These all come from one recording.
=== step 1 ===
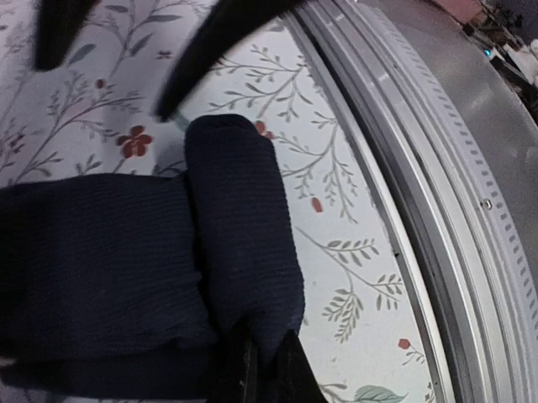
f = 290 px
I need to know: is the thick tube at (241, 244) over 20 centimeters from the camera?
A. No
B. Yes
A.
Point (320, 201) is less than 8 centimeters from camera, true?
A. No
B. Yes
A.
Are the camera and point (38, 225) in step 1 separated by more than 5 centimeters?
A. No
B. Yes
B.
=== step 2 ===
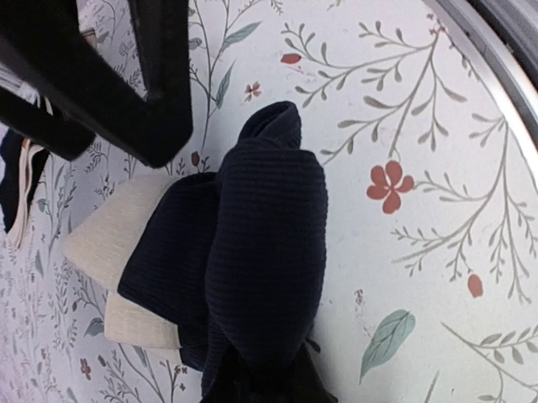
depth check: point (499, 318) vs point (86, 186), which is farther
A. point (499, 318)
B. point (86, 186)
B.
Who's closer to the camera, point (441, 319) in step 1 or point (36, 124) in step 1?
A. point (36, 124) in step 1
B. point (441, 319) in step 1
A.
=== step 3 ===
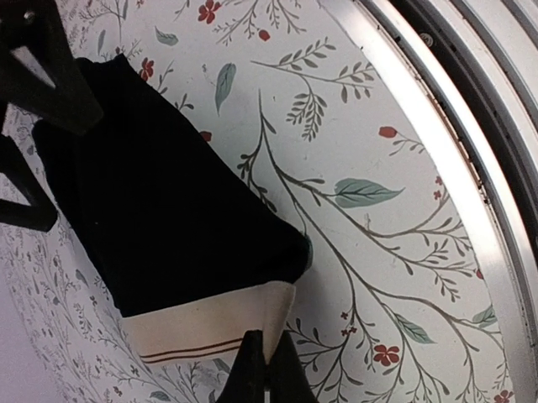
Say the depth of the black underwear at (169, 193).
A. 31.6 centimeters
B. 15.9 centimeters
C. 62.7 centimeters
B.
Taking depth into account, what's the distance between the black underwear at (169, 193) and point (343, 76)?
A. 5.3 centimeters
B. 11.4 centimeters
B.
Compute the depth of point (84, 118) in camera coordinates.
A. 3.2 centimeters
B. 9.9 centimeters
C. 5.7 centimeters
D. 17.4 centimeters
B.
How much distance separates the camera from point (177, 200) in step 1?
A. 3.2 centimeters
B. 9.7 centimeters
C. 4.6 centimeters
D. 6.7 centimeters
B.
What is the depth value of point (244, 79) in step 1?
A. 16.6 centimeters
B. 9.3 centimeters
A.
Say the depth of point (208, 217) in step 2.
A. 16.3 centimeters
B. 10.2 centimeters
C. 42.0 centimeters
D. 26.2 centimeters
B.
